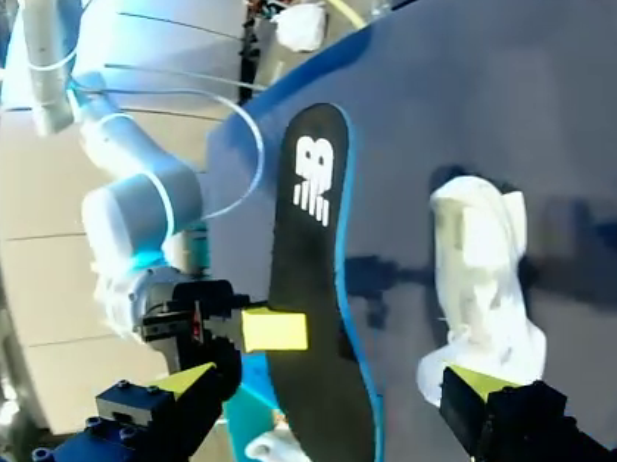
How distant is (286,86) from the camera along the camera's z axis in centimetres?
64.0

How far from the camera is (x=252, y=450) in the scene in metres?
0.590

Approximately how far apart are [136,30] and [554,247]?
2.588 meters

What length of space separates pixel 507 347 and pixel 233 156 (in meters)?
0.781

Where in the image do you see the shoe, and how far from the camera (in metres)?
(483, 280), 0.253 metres

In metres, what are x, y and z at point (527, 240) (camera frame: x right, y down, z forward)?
(0.248, 0.007, 0.291)

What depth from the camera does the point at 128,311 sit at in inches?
10.72

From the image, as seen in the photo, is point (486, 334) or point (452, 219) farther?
point (452, 219)

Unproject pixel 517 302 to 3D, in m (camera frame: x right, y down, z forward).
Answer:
(0.194, 0.064, 0.237)

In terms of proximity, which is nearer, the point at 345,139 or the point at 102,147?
the point at 345,139

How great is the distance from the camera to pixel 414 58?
1.304 feet

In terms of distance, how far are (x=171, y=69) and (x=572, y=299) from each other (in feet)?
8.088

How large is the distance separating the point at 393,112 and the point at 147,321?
1.363ft

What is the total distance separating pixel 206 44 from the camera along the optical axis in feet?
6.812

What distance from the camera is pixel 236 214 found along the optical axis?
817 millimetres

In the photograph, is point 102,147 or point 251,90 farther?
point 251,90

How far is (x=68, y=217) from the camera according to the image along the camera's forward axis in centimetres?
154.1

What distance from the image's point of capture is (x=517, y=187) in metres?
0.299

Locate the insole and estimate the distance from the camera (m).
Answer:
(314, 305), 0.171 m
